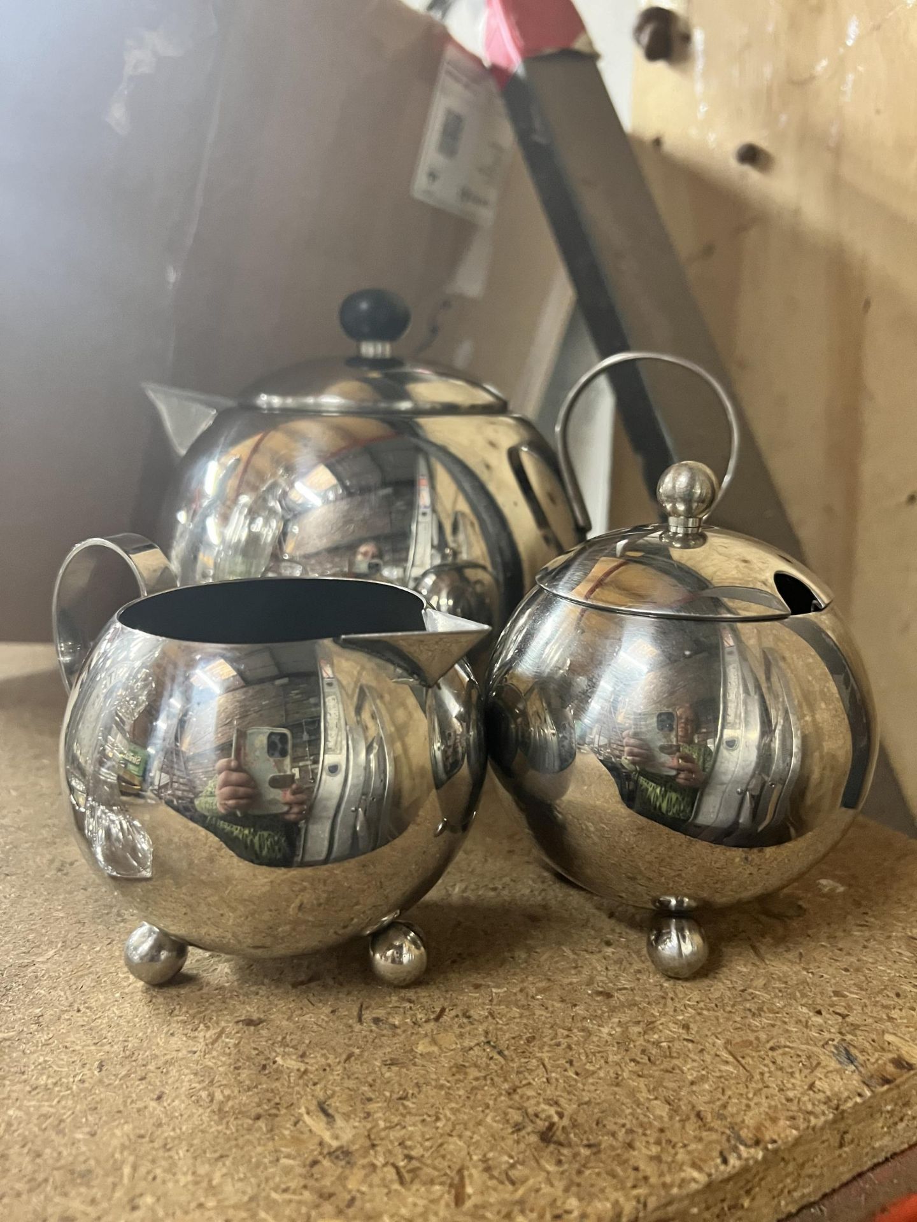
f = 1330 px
Q: Looking at the silver cream jug near [263, 755], how wide is it? Measure in cm. No need to be exact. Digits only.
A: 10
Q: Say the depth of the silver cream jug near [263, 755]. Measure in cm. No need to be exact. Digits only.
A: 28
